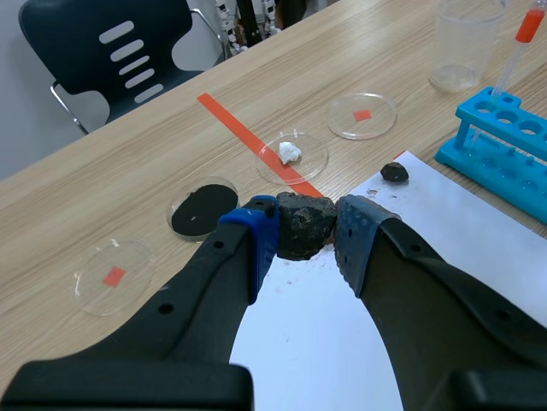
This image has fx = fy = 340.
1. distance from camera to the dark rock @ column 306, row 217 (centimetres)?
14.2 cm.
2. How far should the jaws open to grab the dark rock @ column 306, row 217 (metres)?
0.023 m.
